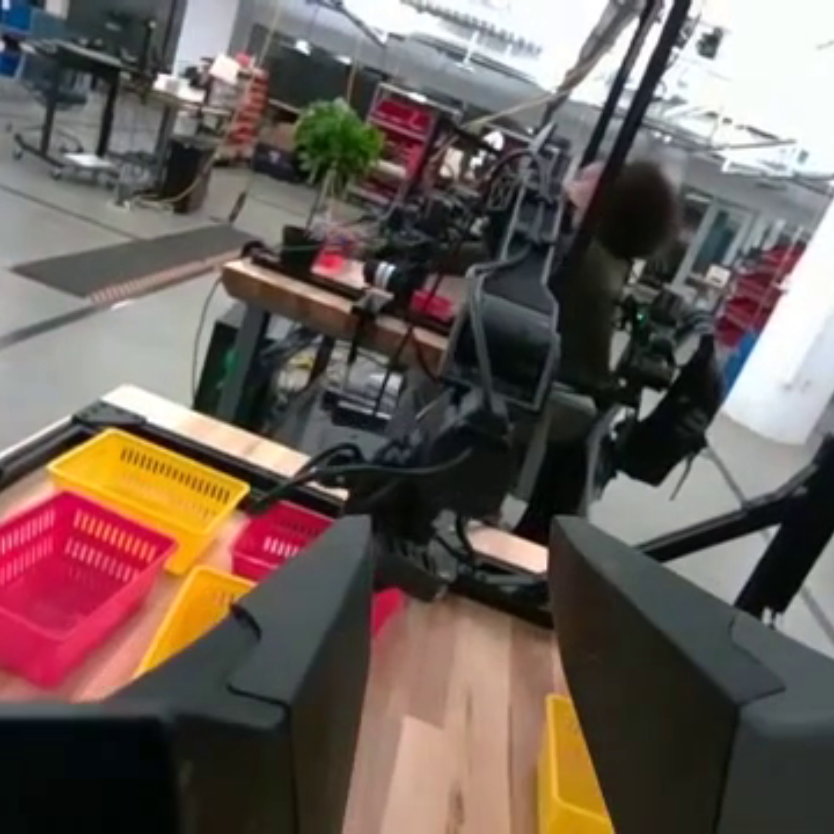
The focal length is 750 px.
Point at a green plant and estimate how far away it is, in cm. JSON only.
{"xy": [339, 142], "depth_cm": 184.3}
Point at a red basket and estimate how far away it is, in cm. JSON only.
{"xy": [40, 587], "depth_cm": 59.0}
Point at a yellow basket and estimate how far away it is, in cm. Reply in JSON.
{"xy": [163, 489], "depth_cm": 73.7}
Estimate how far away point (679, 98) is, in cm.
473.4
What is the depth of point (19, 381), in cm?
277.0
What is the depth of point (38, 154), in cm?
557.2
